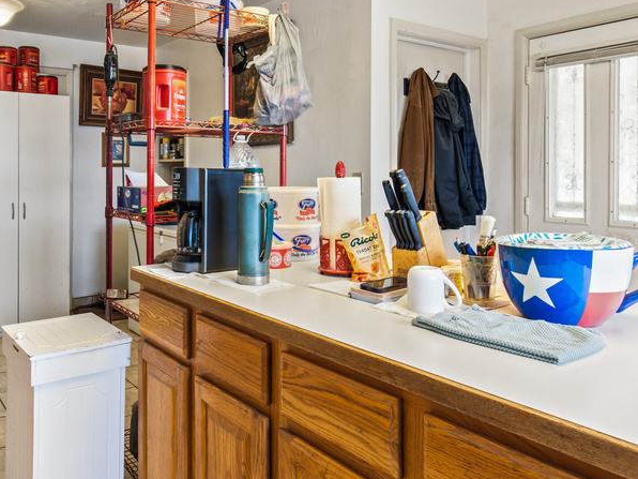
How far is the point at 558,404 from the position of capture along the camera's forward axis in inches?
28.0

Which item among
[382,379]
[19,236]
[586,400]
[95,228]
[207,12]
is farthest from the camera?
[95,228]

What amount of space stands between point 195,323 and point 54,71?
4022mm

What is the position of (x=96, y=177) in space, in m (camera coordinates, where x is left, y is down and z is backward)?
(2.05, -0.57, -4.88)

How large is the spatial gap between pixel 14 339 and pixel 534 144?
3.00 m

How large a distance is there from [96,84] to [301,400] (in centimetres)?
449

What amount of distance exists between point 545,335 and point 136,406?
1.66m

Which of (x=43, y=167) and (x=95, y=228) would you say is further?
(x=95, y=228)

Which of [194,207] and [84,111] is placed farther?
[84,111]

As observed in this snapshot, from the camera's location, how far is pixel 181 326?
1.48 m

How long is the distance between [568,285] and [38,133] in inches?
161

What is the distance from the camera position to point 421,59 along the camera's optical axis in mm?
3417

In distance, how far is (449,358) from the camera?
0.88 metres

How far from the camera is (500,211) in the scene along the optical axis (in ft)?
12.1

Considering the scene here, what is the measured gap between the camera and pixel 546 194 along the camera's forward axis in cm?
347

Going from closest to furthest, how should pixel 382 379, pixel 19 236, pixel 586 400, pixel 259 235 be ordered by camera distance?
pixel 586 400 < pixel 382 379 < pixel 259 235 < pixel 19 236

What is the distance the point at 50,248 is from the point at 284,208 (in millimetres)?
3157

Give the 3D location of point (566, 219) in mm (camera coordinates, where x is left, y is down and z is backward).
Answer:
(-1413, -127, -3391)

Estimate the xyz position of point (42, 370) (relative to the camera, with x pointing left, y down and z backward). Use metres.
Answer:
(0.83, 0.39, -1.61)

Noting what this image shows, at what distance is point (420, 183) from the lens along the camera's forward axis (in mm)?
3116

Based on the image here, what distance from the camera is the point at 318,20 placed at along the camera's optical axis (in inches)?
132

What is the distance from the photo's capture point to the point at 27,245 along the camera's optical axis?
4083 millimetres
